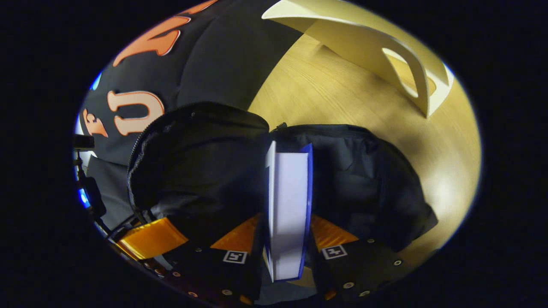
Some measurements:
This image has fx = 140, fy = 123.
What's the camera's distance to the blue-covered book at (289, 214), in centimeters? ~9.8 cm
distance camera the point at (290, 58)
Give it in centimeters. ~33.2 cm
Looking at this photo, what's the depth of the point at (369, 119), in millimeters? ~159 mm
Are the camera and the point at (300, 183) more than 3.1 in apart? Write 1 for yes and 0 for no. 1
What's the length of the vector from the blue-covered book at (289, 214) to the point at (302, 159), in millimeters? ~50 mm
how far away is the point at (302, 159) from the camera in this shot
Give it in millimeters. ~103 mm
